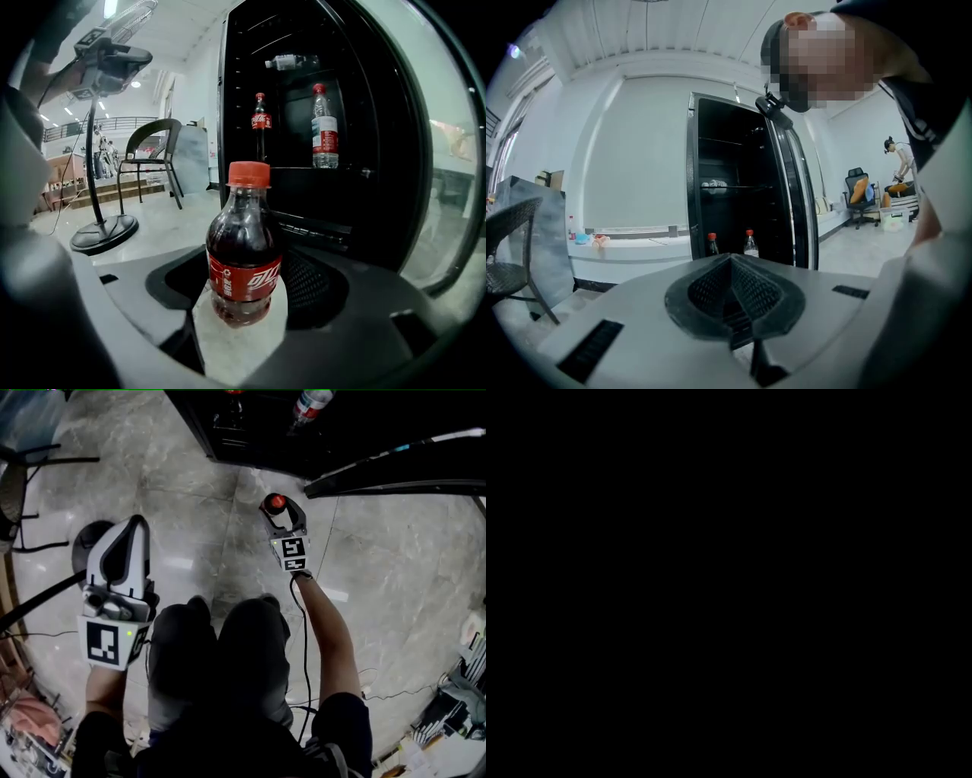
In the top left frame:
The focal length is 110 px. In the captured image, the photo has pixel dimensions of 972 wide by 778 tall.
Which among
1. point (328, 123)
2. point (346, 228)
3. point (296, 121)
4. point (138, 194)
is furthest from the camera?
point (138, 194)

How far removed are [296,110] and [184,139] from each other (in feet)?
4.079

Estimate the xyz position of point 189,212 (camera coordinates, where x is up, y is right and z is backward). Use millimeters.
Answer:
(-143, -373, -732)

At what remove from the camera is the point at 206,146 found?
142.6 cm

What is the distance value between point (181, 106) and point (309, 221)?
3.099 m

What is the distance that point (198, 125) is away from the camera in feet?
4.913

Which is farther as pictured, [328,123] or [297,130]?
[297,130]

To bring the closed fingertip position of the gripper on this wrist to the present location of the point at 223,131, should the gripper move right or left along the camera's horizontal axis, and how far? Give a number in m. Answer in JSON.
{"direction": "left", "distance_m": 0.049}

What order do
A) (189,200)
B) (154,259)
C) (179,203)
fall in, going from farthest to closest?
(189,200) → (179,203) → (154,259)

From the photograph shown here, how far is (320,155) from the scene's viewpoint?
0.242 metres

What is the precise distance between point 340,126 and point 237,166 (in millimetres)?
463

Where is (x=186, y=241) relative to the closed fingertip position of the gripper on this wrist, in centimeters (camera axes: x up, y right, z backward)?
(-14.9, -22.6, -30.8)

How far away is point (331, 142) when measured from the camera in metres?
0.217

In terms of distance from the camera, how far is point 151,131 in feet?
1.901

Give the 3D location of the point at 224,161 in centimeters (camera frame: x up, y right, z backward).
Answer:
(8.3, -5.4, -30.8)

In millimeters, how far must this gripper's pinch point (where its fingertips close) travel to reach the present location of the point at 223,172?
239

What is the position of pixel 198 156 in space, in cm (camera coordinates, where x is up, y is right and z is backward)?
(44.4, -57.1, -137.6)

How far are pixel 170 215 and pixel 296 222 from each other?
74.6cm

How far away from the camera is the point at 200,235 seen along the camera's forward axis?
456 mm

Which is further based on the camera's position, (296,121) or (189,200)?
(189,200)

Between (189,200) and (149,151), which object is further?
(149,151)

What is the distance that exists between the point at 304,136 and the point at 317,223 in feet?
1.241

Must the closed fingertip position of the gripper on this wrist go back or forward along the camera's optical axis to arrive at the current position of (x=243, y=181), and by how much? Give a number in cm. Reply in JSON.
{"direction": "back", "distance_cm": 3.7}

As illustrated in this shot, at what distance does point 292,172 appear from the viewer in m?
0.238

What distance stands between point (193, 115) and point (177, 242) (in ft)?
6.849

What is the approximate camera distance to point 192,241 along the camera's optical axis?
0.418m

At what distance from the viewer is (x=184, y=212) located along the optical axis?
0.728m
